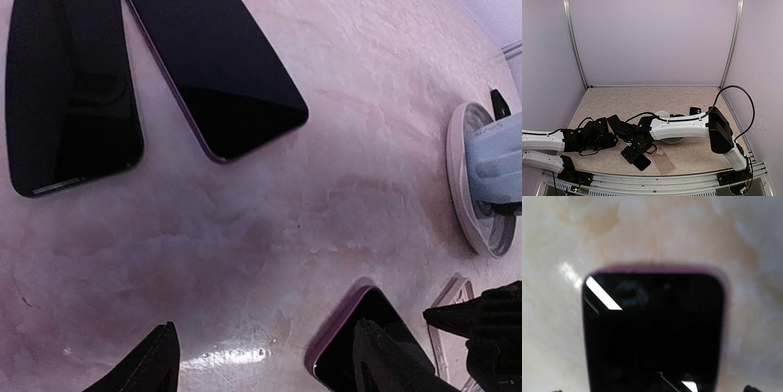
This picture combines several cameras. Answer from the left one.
Input: Which is further off, the white dish at pixel (x=458, y=178) or pixel (x=87, y=79)? Tell me briefly.
Output: The more distant is the white dish at pixel (x=458, y=178).
Input: Which is further off, pixel (x=120, y=238) or pixel (x=425, y=156)? Tell me briefly.
Output: The more distant is pixel (x=425, y=156).
Input: Which is further off, pixel (x=402, y=153) or pixel (x=49, y=46)? Tell me briefly.
Output: The more distant is pixel (x=402, y=153).
Input: Which is further off, pixel (x=77, y=329) or pixel (x=435, y=185)? Tell me briefly.
Output: The more distant is pixel (x=435, y=185).
Input: In the actual world, pixel (x=425, y=156) is how far from the white dish at pixel (x=458, y=178) (cm)? Tell me briefly.
Output: 3.8 cm or so.
Input: how far away is pixel (x=402, y=153) from pixel (x=120, y=238)
Report lengths in cm. Tell me briefly.
Output: Just about 21.2 cm.
